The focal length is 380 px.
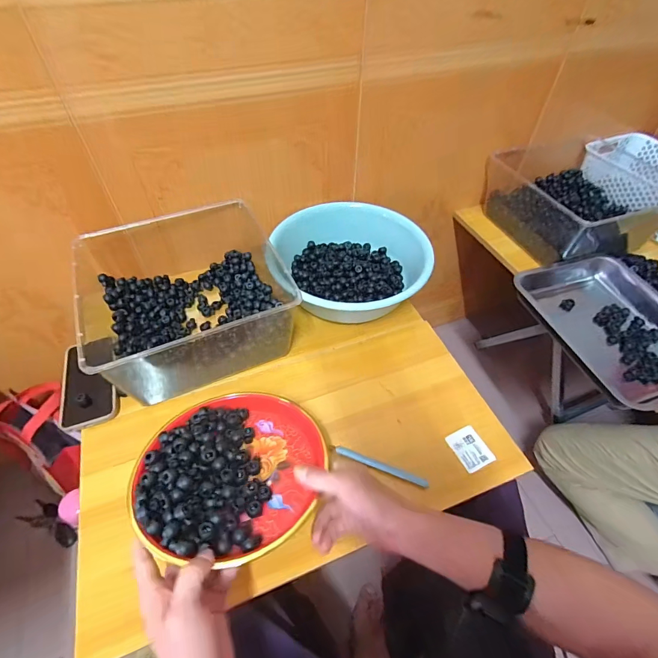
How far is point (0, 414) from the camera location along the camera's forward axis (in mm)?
759

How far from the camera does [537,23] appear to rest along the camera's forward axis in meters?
0.615

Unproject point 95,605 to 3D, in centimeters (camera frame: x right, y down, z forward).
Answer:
(-26.8, 31.8, 43.2)

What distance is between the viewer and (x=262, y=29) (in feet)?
1.696

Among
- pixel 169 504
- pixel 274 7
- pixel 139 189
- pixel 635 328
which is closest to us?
pixel 169 504

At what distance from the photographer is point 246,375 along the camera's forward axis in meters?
0.638

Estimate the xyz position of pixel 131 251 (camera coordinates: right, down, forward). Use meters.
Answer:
(-0.354, -0.138, 0.672)

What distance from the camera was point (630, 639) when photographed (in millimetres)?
290

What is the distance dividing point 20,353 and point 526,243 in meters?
1.058

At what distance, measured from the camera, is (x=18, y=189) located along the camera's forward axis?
21.43 inches

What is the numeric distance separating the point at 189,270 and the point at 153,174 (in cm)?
18.5

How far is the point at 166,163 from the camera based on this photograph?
0.596 meters

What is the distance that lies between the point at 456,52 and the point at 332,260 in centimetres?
40.3

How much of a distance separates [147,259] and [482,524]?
0.662 metres

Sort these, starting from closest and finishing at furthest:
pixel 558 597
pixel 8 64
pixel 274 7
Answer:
pixel 558 597, pixel 8 64, pixel 274 7

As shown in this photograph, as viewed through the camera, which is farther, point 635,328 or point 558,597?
point 635,328

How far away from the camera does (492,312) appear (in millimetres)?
1122

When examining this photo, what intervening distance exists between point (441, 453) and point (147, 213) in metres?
0.612

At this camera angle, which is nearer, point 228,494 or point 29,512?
point 228,494

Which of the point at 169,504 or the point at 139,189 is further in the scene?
the point at 139,189

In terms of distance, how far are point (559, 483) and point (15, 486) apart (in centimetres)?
126.6

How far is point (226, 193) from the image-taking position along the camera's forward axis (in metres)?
0.681

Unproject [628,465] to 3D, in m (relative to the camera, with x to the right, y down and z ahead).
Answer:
(0.583, 0.265, 0.729)
